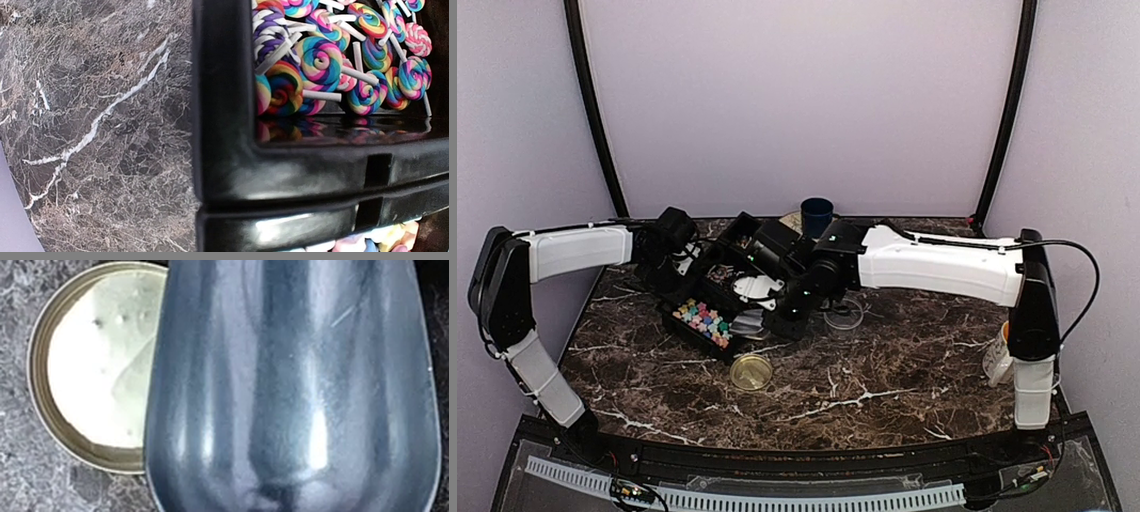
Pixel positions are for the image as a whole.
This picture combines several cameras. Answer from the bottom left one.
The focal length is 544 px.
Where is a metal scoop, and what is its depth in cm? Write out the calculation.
Location: (292, 386)
Opposite edges: (144, 448), (439, 448)
Apparent size = 439 - 144 = 295 px
Real size ≈ 6.1 cm
Distance from the camera = focal length * real size / apparent size = 544 * 6.1 / 295 = 11.2 cm
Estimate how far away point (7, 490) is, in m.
0.206
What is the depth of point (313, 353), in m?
0.118
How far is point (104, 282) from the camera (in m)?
0.215
